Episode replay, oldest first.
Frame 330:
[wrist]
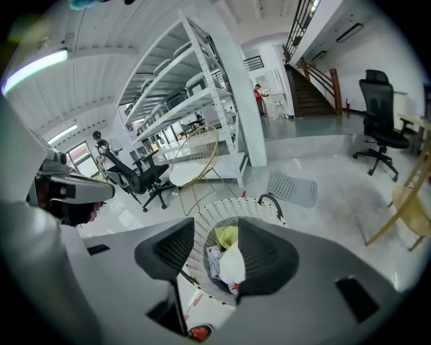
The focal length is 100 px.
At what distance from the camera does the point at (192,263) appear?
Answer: 0.30 meters
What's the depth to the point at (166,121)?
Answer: 1.30 meters
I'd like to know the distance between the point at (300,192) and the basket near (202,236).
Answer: 0.91 meters
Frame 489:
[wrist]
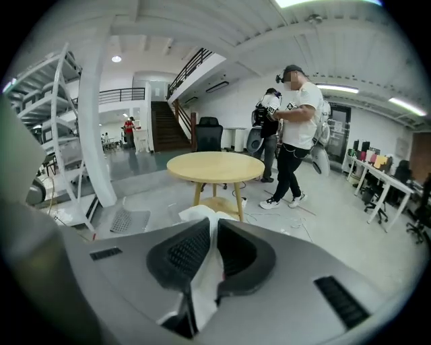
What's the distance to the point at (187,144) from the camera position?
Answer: 3.87 meters
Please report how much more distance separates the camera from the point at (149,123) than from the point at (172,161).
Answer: 2.05 meters
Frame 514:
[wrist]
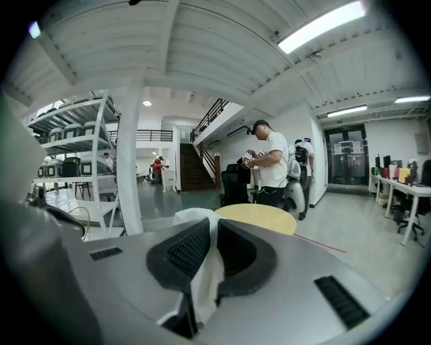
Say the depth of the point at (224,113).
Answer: 3.23 meters
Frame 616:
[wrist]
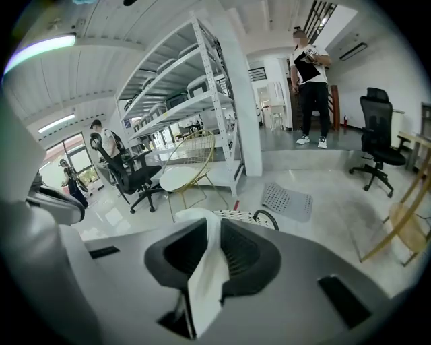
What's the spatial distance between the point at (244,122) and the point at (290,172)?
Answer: 0.90 meters
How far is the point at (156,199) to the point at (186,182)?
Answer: 1.16 meters
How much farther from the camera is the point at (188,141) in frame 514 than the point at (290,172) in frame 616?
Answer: 6.48 meters
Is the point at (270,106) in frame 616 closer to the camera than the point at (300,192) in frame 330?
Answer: No
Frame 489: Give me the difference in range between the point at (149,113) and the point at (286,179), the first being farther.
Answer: 1.47 meters
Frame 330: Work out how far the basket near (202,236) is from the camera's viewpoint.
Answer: 0.45 meters
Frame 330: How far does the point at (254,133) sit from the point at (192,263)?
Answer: 1.32 meters
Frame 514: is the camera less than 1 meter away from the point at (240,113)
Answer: No
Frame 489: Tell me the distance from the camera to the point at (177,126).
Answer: 4.33 meters
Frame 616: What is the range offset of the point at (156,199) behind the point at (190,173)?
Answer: 0.63 meters
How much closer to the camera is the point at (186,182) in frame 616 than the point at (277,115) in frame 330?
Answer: 2.31 meters
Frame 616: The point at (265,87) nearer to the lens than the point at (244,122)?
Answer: No
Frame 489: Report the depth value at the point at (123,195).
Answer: 1.29 meters
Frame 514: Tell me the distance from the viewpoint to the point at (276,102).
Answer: 2.23 meters
